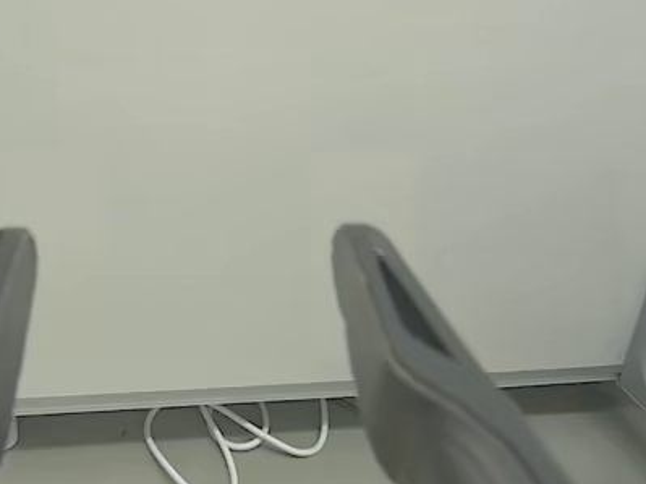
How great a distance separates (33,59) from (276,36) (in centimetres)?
19.9

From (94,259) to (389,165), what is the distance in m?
0.282

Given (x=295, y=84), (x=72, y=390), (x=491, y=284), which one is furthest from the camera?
(x=491, y=284)

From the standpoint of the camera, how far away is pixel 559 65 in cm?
73.7

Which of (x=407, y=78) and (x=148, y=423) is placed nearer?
(x=407, y=78)

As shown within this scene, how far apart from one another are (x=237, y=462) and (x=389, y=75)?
0.424 metres

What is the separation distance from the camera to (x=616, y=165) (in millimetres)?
808

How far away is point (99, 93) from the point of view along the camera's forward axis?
2.075 ft

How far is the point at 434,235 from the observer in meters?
0.789

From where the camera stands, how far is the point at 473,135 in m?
0.748

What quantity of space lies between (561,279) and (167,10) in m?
0.489

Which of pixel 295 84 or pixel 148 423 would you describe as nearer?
pixel 295 84

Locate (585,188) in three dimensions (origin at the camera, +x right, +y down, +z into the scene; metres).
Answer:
(0.252, -0.053, 0.812)

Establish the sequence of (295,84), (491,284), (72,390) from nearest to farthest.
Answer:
(295,84) → (72,390) → (491,284)

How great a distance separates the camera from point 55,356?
0.740m

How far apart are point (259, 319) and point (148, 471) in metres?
0.198

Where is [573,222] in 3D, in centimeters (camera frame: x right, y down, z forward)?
(24.5, -2.1, 82.9)

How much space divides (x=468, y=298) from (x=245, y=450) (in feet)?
0.923

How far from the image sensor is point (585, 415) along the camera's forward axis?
983mm

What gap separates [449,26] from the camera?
0.691 metres

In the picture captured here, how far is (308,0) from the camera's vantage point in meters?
0.645

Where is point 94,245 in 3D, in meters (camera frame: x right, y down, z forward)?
(-0.204, 0.003, 0.697)

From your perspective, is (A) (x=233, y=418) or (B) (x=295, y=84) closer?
(B) (x=295, y=84)
